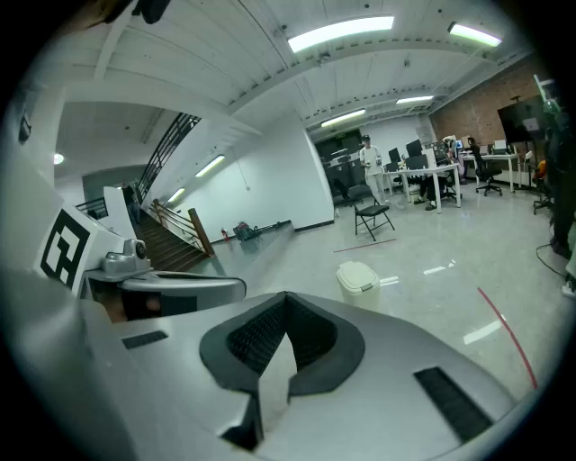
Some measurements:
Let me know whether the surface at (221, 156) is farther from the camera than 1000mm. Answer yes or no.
Yes

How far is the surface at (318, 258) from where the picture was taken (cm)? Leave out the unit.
185.4

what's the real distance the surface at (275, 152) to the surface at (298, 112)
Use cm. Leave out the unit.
114.1

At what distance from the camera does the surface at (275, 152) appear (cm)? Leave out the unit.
303.2

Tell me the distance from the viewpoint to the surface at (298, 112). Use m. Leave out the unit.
2.642

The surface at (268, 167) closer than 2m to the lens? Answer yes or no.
No

